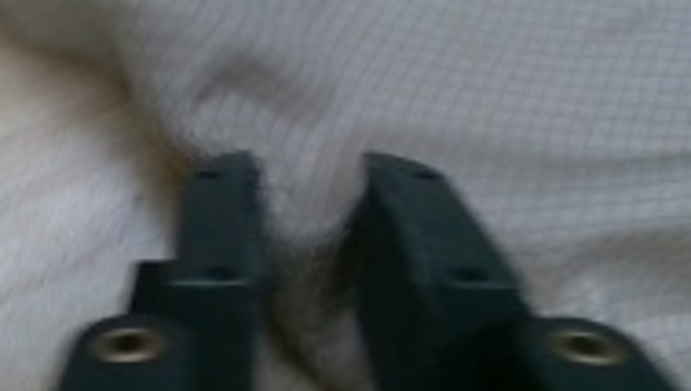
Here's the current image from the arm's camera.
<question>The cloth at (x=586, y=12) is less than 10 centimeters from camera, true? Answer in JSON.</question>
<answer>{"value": false}</answer>
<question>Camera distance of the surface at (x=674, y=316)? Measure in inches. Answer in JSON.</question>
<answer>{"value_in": 4.3}</answer>
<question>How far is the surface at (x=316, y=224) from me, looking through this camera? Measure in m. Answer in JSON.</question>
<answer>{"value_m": 0.101}</answer>
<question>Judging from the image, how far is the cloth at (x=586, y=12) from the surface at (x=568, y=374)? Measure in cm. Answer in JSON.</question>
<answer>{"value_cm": 9.3}</answer>
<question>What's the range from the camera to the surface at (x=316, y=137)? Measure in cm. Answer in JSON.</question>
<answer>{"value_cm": 11.3}</answer>
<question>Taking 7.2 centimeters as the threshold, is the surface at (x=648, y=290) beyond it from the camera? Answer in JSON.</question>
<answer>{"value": true}</answer>
